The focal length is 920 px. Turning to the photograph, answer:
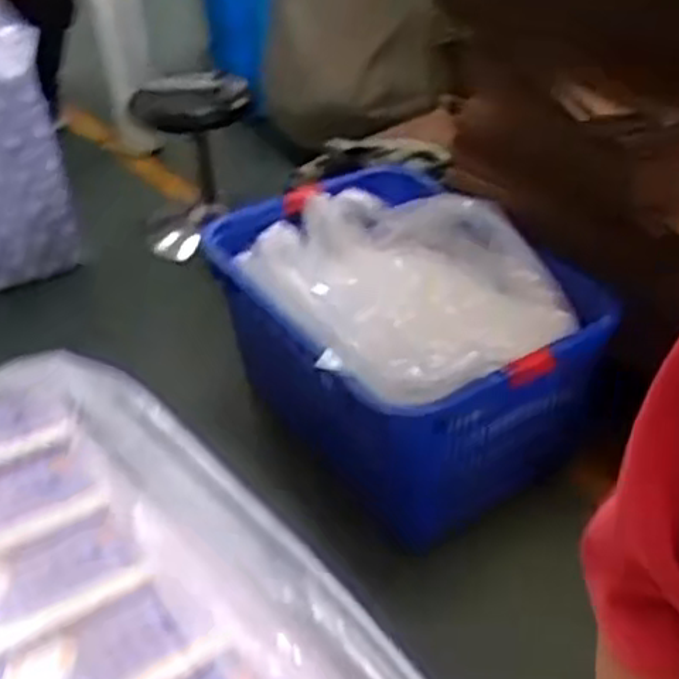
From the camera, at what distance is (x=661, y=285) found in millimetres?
1435

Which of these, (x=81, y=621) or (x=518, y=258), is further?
(x=518, y=258)

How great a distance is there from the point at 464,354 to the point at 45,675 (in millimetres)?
1018

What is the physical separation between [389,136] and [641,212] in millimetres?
1087

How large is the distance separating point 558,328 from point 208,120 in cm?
123.2

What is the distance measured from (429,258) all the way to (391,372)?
54.0 centimetres

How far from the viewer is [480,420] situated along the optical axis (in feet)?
4.78

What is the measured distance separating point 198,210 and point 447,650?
1.49 meters

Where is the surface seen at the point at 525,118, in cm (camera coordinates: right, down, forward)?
(36.2, -42.9, 175.4)

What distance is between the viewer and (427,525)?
5.255 ft

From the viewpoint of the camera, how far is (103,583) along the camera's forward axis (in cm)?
48.4

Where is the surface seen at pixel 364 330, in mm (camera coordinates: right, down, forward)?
(44, -15, 1539)

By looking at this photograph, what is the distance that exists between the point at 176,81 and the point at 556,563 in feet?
5.03

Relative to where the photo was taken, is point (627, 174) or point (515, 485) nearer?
point (627, 174)

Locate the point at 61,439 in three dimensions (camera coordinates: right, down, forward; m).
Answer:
(-0.165, 0.060, 0.564)

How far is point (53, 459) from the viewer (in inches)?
21.68

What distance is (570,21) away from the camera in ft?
4.65

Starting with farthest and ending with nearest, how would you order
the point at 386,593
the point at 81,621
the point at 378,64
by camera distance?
the point at 378,64 → the point at 386,593 → the point at 81,621

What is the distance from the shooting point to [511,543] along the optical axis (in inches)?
63.07

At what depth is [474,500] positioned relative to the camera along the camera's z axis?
5.264ft

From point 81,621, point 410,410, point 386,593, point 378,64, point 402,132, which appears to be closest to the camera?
point 81,621

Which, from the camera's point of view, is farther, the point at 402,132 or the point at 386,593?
the point at 402,132

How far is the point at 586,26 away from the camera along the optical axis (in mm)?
1405
